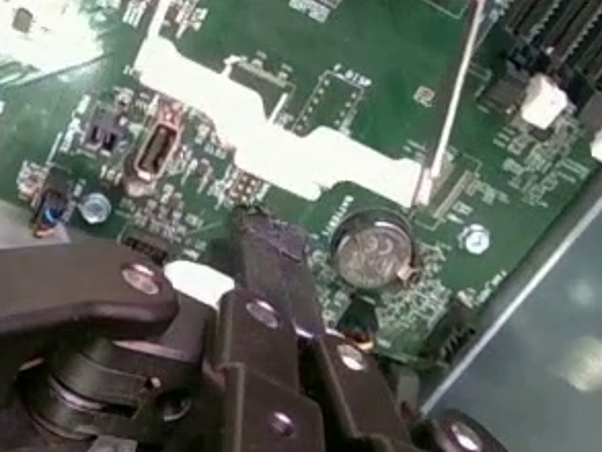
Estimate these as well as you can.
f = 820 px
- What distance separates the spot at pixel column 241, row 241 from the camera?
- 15.4 cm
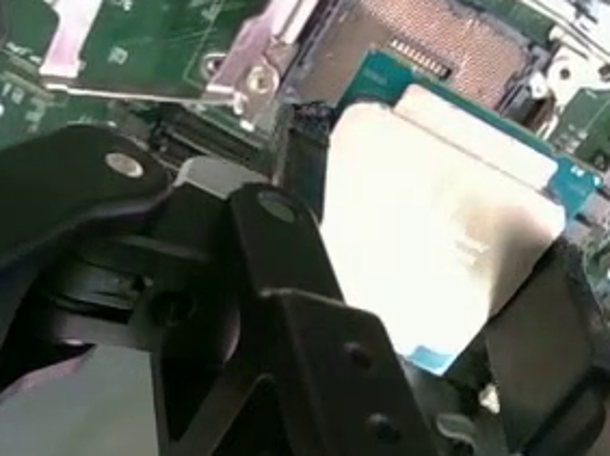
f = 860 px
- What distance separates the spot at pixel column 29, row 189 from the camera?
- 9.6 cm
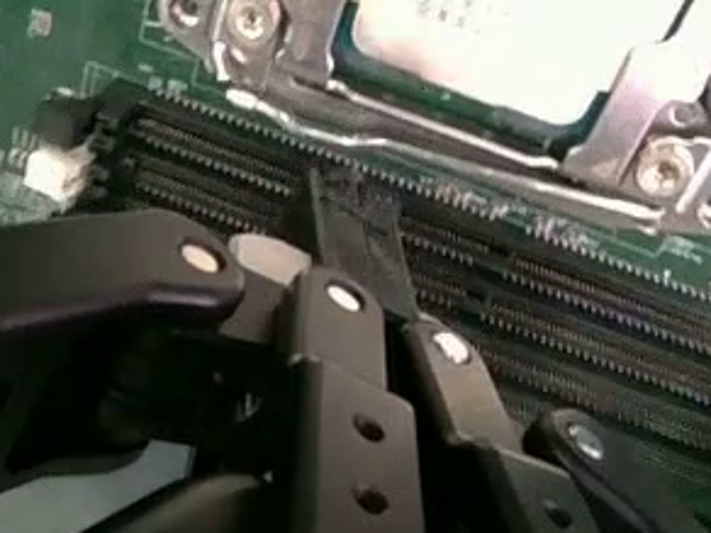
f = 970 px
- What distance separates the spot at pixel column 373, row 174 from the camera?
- 17.0 cm
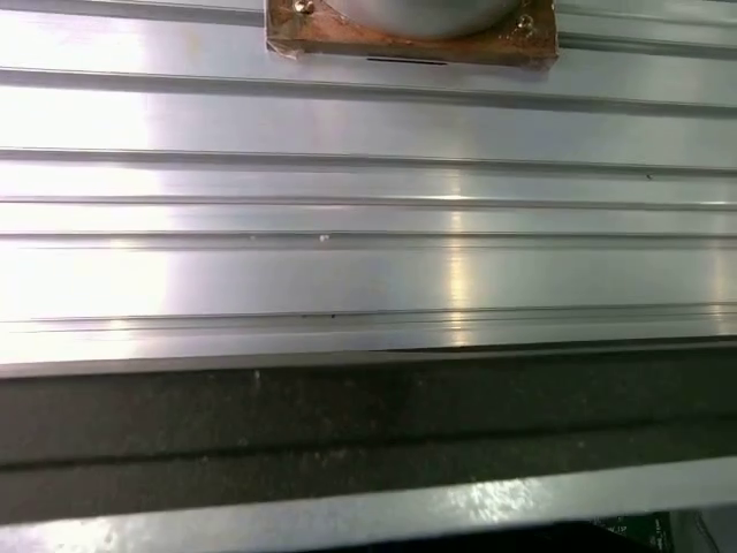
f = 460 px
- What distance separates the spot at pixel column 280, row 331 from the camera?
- 22.3 cm
